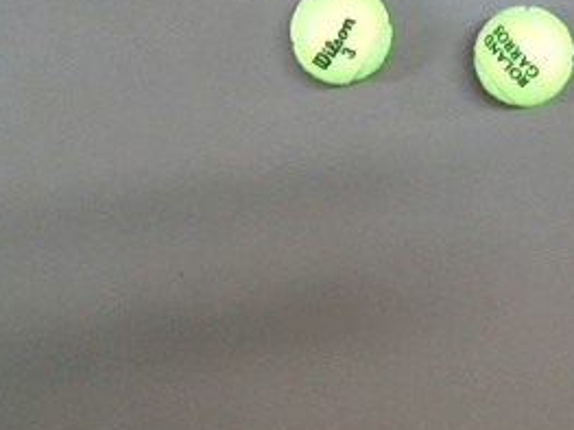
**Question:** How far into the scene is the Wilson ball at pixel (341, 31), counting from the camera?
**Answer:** 54.7 cm

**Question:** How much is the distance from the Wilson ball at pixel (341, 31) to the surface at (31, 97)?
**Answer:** 24.8 cm

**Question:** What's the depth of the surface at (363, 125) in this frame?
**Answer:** 62.0 cm

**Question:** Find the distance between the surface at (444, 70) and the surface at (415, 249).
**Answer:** 13.6 cm

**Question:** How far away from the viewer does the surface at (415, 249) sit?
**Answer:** 63.3 cm

